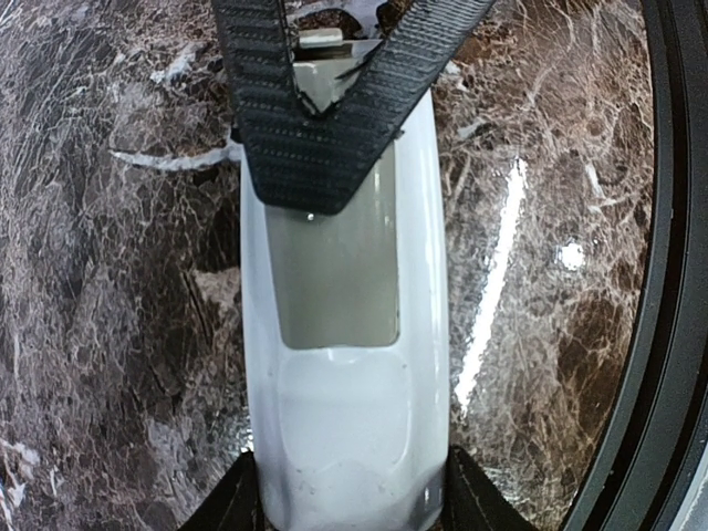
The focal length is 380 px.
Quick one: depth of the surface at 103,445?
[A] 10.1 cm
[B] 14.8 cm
A
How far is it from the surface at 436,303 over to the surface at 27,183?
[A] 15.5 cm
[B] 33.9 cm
A
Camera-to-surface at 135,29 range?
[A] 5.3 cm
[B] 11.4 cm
B
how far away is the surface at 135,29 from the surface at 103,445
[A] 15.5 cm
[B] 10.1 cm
A
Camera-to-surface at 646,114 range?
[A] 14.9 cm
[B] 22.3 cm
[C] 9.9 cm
C
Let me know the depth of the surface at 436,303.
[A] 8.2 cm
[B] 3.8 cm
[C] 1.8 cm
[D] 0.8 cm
A
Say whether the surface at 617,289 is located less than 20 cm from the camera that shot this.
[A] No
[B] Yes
B
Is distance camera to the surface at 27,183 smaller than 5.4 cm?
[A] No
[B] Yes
A
